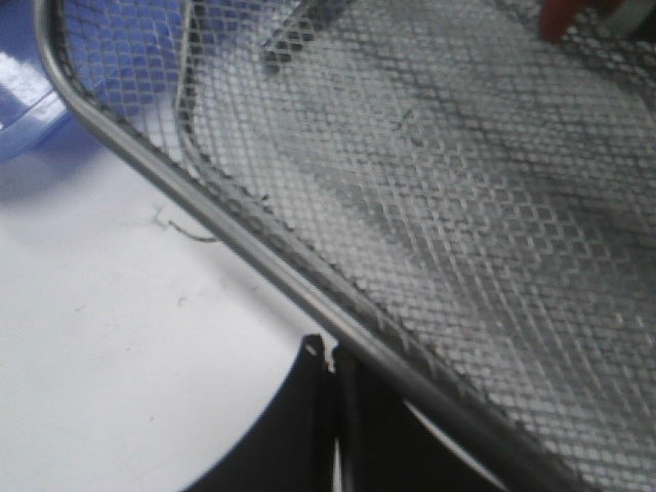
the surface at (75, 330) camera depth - 19.4 cm
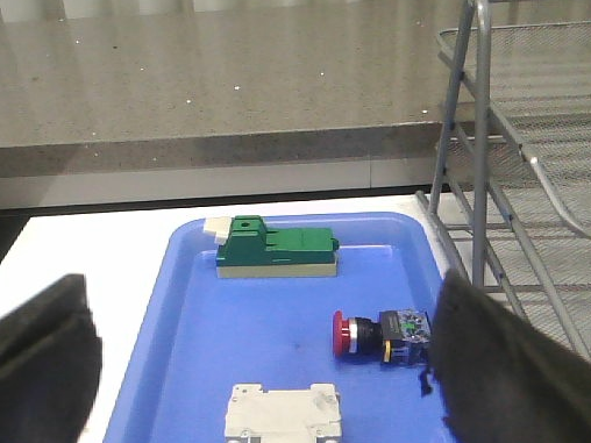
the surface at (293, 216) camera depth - 61.0 cm
